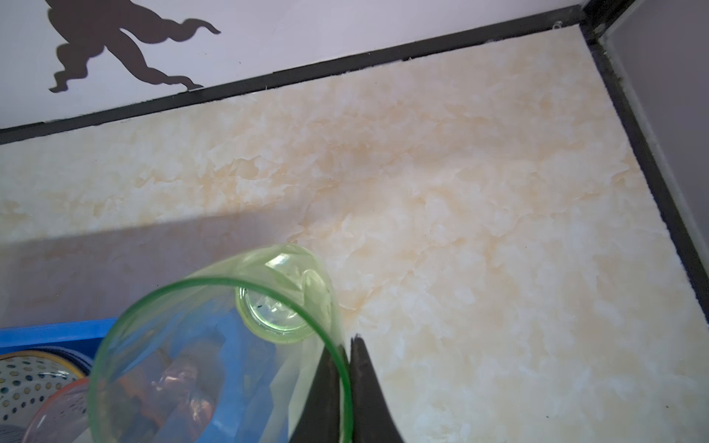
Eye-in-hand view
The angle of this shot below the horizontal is 78°.
